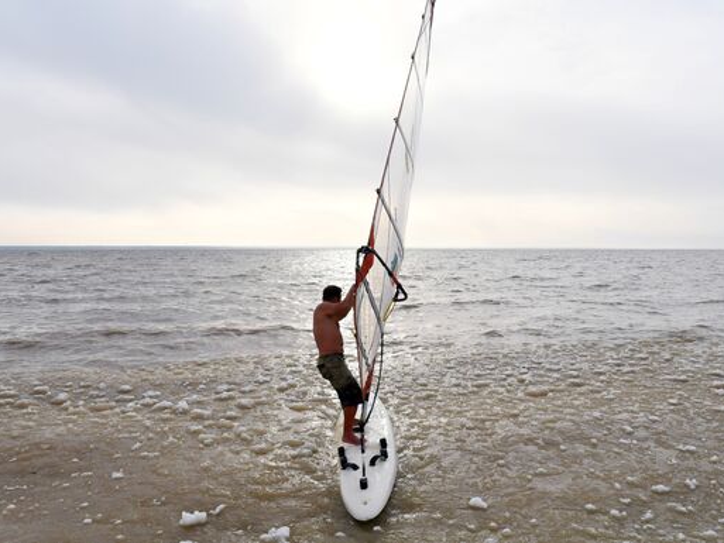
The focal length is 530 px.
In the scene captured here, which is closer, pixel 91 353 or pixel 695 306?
pixel 91 353

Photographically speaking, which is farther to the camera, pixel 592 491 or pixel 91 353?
pixel 91 353

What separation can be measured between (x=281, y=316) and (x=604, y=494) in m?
19.3

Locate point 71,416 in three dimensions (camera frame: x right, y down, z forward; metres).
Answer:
(-5.55, 2.78, 10.34)

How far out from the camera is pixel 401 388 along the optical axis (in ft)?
40.2

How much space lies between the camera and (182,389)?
40.1 feet

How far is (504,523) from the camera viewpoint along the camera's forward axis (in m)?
6.16

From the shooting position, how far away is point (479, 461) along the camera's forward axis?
7942mm

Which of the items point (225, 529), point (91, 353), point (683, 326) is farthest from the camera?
point (683, 326)

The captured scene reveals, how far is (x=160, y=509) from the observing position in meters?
6.64

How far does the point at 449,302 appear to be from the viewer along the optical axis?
98.3ft

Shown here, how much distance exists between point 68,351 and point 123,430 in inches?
327

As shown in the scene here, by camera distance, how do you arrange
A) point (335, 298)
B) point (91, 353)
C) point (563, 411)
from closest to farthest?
point (335, 298) → point (563, 411) → point (91, 353)

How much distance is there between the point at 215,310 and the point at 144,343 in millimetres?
8467

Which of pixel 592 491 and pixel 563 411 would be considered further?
pixel 563 411

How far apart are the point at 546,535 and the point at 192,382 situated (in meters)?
9.24

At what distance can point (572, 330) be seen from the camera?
769 inches

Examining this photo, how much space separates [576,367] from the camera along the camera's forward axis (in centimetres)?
1379

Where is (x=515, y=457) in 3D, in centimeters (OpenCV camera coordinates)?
(234, 283, 806)

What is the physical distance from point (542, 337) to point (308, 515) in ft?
44.8

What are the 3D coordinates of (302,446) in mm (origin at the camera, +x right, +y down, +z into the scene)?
(-960, 2848, 8719)

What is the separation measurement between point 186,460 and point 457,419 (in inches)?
187

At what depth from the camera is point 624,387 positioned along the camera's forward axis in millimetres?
11713
